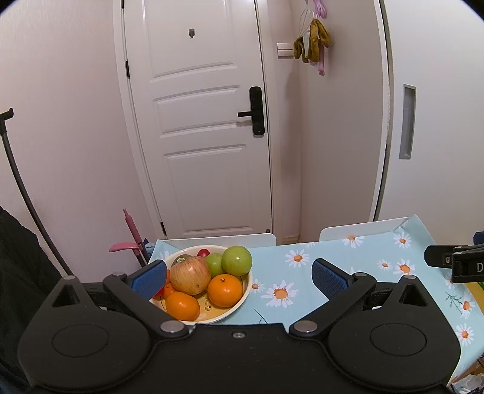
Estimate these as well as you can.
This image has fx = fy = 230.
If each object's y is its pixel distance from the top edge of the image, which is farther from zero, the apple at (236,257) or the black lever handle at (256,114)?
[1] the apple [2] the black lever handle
[1] the apple
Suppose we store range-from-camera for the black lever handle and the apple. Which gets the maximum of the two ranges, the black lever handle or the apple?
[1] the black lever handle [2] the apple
[1] the black lever handle
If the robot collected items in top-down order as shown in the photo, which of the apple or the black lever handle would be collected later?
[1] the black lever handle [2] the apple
[2] the apple
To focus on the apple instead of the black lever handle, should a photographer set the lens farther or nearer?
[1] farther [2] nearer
[2] nearer
